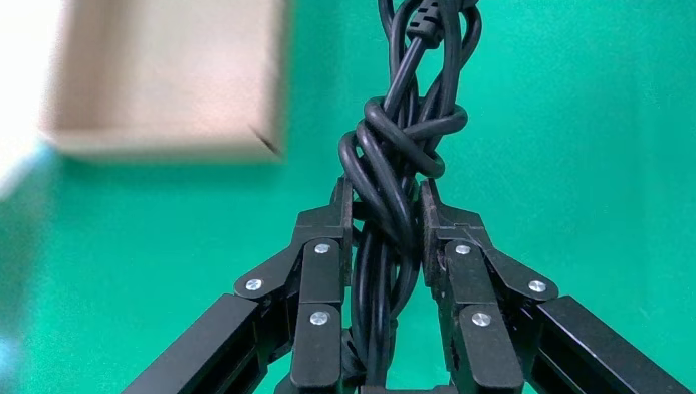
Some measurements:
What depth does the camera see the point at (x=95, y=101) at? 0.393 meters
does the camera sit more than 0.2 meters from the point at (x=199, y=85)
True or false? true
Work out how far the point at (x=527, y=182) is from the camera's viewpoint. 0.313 meters
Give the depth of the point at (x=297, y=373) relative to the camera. 0.082 meters
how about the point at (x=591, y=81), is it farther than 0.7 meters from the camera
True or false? false
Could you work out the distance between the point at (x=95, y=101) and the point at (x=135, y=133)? 0.051 meters
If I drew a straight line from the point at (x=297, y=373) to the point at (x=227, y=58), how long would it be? 0.345 meters
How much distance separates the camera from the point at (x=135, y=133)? 0.383 meters
